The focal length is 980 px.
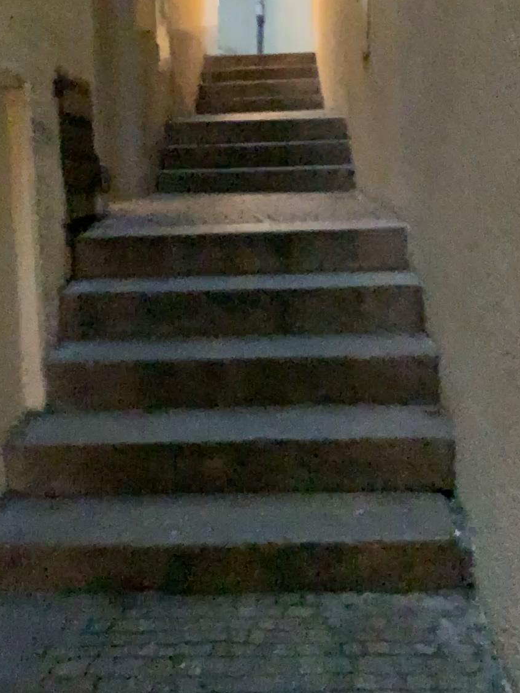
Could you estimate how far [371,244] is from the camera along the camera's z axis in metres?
3.75

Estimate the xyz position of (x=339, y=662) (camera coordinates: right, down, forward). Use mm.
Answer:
(180, 714, 2314)

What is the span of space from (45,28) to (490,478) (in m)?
2.45

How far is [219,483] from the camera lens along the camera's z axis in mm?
2966

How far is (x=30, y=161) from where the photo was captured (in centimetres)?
348

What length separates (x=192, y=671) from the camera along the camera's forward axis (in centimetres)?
230

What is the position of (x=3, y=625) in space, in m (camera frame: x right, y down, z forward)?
(-0.64, 0.69, 2.52)

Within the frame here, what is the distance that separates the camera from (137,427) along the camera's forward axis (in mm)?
3027

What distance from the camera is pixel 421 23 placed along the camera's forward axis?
3017 millimetres

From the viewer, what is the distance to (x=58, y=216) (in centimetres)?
382

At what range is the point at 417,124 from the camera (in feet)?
10.5

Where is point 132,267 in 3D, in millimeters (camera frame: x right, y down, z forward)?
(-495, -308, 3793)

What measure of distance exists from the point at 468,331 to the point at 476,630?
2.34 feet

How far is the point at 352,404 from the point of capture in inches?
126

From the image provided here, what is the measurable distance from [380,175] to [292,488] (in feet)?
7.50
